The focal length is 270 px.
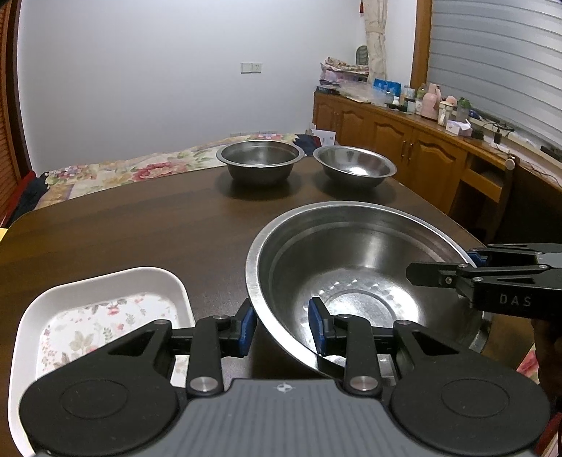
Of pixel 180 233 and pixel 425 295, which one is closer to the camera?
pixel 425 295

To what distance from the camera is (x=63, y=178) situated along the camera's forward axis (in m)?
0.97

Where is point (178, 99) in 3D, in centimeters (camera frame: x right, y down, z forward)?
(-76.5, -96.8, 175.9)

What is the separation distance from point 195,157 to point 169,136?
0.87m

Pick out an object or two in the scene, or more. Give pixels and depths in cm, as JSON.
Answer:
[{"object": "counter", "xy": [138, 237], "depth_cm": 27.3}]

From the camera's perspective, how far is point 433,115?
1356 mm

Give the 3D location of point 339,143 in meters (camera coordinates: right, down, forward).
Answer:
(0.443, -0.651, 1.978)

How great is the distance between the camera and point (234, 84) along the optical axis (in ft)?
6.14

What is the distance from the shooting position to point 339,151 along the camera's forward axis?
1.422 ft

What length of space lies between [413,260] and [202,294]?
180mm

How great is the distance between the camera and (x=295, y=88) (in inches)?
81.17

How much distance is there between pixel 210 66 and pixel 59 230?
1.89 meters

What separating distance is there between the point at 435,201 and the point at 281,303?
134.7 cm

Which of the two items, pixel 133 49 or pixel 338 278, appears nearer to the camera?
pixel 338 278

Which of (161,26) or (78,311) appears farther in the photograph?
(161,26)

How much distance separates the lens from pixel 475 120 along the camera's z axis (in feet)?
3.93

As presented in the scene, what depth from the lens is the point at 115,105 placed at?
156.3 cm

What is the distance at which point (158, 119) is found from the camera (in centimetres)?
177.6
